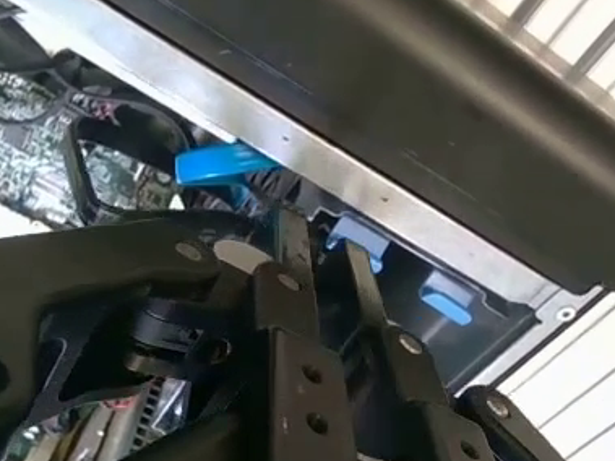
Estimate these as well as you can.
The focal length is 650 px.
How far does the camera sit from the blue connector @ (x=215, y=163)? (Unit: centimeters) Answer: 16.4 centimeters.
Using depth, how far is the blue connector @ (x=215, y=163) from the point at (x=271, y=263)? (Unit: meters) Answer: 0.046 meters.
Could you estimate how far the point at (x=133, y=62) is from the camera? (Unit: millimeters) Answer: 143 millimeters.
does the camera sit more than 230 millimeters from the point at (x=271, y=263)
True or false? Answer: False.
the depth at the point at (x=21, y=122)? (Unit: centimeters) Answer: 30.8 centimeters.
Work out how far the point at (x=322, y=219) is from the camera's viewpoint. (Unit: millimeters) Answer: 183 millimeters.
